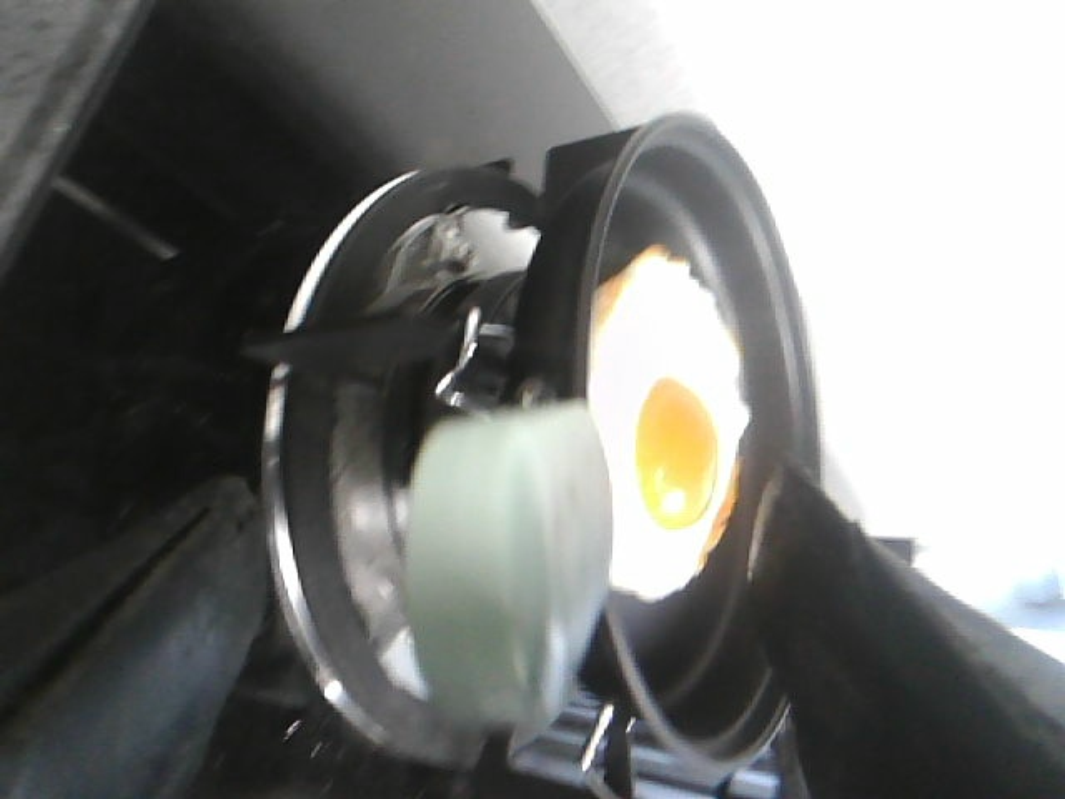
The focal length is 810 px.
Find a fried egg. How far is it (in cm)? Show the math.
Pixel: (671, 415)
Endpoints: (648, 249), (690, 579)
Size in pixels = sqrt((690 - 648)**2 + (579 - 249)**2) = 333 px
Physical size ~ 9.5 cm
Depth = focal length * physical size / size in pixels = 810 * 9.5 / 333 = 23.1 cm
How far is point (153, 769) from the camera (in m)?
0.077
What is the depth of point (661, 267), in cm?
23.5
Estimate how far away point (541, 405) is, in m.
0.158
